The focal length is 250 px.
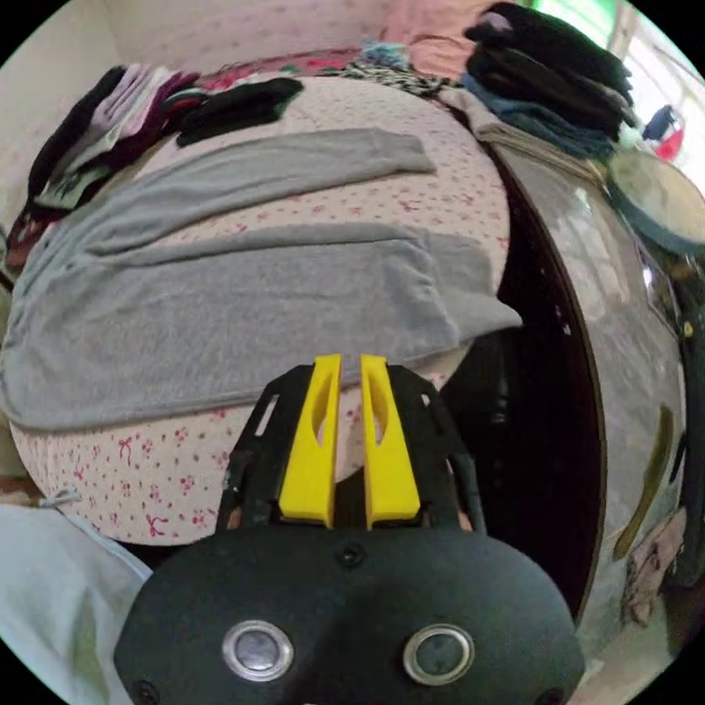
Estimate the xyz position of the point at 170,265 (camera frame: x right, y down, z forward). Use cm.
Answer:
(-25.2, -12.3, 28.7)

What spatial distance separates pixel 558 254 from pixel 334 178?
338 mm

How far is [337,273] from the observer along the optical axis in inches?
10.77

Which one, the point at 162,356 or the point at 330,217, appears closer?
the point at 162,356

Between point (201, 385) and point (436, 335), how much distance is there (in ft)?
0.778

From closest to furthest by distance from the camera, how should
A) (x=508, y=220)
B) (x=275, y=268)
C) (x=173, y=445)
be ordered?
(x=173, y=445)
(x=275, y=268)
(x=508, y=220)

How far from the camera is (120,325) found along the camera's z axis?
0.256 m

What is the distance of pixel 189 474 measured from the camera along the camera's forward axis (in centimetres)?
20.5

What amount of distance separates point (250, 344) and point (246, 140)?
499mm

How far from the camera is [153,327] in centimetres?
25.4

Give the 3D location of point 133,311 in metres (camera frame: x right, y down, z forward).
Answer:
(-0.294, -0.058, 0.262)

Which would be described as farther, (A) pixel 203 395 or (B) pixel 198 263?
(B) pixel 198 263

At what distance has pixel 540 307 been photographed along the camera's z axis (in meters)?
0.309

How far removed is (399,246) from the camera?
273mm

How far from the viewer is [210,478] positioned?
0.671ft

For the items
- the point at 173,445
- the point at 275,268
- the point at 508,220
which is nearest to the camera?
the point at 173,445

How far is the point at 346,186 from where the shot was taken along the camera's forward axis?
0.332 m

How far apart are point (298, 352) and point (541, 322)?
0.337m

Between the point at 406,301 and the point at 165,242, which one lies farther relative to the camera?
the point at 165,242

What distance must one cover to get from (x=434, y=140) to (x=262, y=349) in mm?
517

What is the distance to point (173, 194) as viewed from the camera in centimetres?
34.8

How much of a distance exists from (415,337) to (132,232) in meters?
0.502

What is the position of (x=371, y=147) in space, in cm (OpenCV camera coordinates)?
(3.6, -36.4, 36.5)
